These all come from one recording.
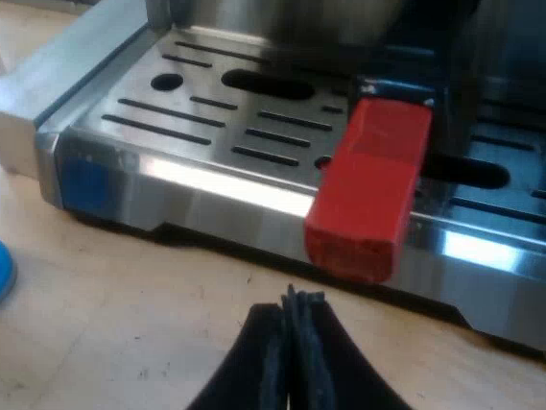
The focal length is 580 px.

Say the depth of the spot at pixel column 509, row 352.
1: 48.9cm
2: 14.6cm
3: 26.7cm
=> 3
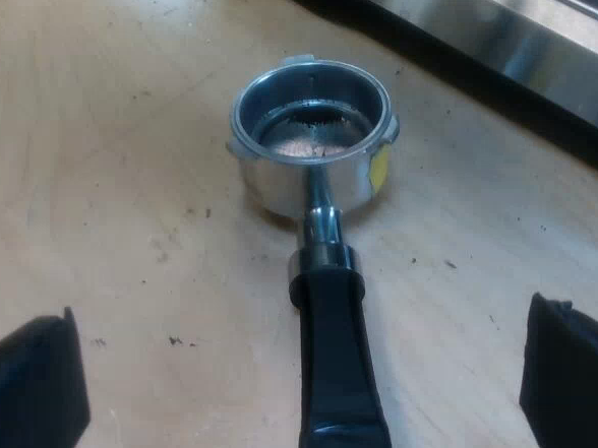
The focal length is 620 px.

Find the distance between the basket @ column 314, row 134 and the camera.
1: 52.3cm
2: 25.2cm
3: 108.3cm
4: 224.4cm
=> 2
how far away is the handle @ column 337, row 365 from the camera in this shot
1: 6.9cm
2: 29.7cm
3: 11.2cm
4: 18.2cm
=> 4
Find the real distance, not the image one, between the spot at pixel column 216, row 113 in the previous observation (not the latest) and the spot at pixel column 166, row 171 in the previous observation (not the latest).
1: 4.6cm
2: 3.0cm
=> 1
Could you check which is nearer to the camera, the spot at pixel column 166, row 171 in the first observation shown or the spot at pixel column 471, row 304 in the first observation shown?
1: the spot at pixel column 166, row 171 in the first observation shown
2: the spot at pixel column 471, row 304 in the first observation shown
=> 2
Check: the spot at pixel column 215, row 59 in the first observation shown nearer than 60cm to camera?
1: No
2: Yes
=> 2
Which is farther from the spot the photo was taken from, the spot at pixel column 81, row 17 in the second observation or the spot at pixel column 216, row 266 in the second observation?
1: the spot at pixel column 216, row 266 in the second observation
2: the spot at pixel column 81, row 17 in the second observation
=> 2
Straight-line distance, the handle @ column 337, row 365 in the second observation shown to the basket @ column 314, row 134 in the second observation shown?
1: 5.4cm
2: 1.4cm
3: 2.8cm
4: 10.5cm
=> 4
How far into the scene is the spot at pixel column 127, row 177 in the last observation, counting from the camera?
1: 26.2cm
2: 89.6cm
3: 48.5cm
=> 1
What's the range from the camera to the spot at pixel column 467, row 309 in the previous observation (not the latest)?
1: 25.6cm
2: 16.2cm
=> 1
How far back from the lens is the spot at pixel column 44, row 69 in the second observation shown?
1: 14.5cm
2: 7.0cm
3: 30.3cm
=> 3
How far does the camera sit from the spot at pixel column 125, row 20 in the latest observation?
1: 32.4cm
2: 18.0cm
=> 1
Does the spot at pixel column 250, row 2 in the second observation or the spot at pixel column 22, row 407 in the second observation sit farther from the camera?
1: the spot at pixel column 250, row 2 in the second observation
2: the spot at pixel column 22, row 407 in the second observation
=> 1
